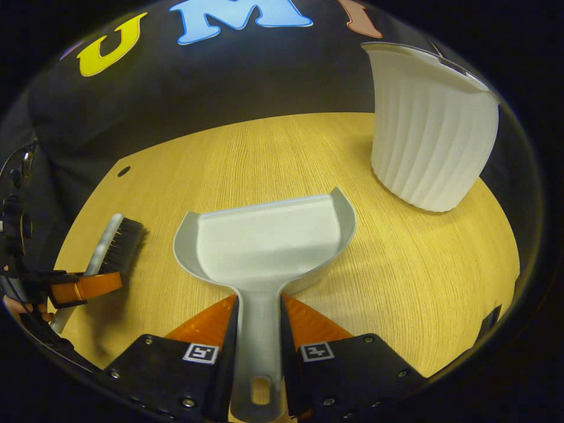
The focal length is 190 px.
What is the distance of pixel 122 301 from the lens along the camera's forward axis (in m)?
0.150

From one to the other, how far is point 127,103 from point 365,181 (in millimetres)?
584

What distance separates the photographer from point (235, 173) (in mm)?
291

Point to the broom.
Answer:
(117, 247)

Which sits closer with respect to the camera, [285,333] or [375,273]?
[285,333]

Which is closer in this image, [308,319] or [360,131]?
[308,319]

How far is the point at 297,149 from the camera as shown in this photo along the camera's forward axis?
32.0 centimetres

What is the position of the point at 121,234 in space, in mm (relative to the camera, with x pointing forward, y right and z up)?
(187, -219, -35)

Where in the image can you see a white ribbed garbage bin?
(432,130)

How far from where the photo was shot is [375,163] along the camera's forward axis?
24.3 cm

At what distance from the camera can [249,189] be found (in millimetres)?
262

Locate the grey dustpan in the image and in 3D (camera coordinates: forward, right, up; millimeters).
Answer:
(267, 241), at (195, -15, -35)

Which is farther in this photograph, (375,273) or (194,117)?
(194,117)

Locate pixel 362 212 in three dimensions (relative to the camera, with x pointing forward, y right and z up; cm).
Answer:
(21.7, 10.0, -0.2)

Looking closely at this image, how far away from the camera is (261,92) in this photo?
38.8cm

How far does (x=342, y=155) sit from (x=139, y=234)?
34.7 cm

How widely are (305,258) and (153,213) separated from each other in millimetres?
245

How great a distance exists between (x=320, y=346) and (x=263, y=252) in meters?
0.129

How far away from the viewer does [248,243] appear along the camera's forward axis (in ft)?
0.640

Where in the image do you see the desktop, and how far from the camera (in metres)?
(409, 282), 0.156 metres

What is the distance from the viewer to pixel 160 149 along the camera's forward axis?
0.410 meters
